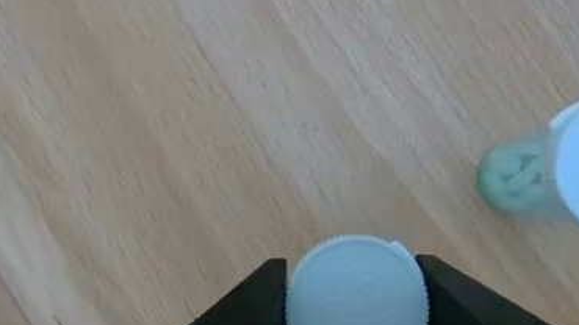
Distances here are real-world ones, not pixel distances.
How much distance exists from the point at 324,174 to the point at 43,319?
0.246 m

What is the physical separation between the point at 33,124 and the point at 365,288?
0.129 m

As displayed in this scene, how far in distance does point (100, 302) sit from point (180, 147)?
2.22 inches

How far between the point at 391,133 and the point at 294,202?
0.120 feet

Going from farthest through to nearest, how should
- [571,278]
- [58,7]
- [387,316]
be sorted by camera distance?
[58,7] > [571,278] > [387,316]

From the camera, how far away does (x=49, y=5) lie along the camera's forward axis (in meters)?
0.169

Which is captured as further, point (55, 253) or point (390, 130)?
point (55, 253)

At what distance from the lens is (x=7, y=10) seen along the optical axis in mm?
170

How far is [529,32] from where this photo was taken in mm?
154

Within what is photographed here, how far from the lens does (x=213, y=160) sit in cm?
16.1

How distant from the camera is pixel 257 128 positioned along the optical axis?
160 mm

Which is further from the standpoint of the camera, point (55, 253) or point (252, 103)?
point (55, 253)

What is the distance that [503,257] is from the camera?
150mm

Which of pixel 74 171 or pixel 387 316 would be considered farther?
pixel 74 171

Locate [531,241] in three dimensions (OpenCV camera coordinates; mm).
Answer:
(73, 24, 150)

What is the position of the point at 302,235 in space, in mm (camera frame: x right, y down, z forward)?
(4, 23, 157)

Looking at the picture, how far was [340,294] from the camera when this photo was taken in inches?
3.55

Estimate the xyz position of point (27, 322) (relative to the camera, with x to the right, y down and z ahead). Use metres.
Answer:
(-0.164, 0.101, 0.314)

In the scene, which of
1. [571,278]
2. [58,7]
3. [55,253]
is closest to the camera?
[571,278]

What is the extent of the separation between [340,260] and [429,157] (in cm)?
7.4

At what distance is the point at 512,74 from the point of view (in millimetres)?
154

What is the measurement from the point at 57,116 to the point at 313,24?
8.8 centimetres

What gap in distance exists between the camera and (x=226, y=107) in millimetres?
162
